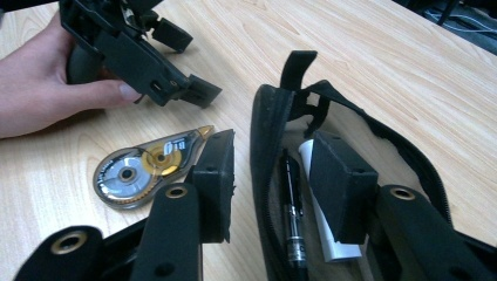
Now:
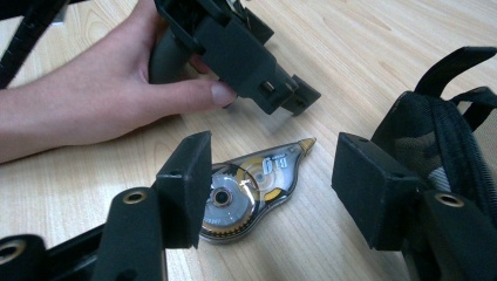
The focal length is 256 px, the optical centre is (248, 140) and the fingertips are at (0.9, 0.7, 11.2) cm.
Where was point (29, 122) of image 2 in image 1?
out of view
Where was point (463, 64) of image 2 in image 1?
[302, 63]
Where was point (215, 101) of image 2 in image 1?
[124, 97]
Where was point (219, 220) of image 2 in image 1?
[123, 191]
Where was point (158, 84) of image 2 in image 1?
[74, 84]
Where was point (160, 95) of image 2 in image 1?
[73, 93]
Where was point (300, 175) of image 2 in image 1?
[195, 153]
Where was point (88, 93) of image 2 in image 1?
[6, 92]
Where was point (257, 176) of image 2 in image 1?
[158, 156]
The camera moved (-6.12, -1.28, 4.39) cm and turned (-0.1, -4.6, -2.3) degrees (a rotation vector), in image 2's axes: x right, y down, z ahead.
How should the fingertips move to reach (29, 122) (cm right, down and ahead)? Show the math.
Match in image 1: out of view, so can't triangulate
Estimated depth: about 14.7 cm
Right of the camera = (x - centre x) * depth / focal length = (29 - 248) * 14.7 / 256 = -12.6 cm
Down from the camera = (y - centre y) * depth / focal length = (122 - 140) * 14.7 / 256 = -1.0 cm
From the fingertips = (right, down, depth) - fingertips = (-12.6, -1.0, 14.7) - (0.9, 0.7, 11.2) = (-13.5, -1.7, 3.5) cm
If I closed now, would that point be between the fingertips? no
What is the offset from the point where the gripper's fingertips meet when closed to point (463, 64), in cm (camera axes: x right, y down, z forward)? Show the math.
Match in image 1: (302, 63)
Lens distortion: small
With the camera's turn undone = (302, 63) rotated by (0.1, 4.6, 2.3) degrees = (327, 64)
Shift in x = 327 - 463 = -136 px
Pixels from centre = 327 - 248 = 79 px
Depth = (focal length * move right - pixels from centre * move ahead) / shift = (256 * (-6.12) - 79 * 4.39) / (-136) = (-1566.72 - 346.81) / (-136) = -1913.53 / (-136) = 14.1 cm
Right of the camera: about 12.0 cm
Down from the camera: about -4.2 cm
From the fingertips = (right, down, depth) - fingertips = (12.0, -4.2, 14.1) - (0.9, 0.7, 11.2) = (11.1, -4.9, 2.9) cm
If I closed now, would that point be between the fingertips? no
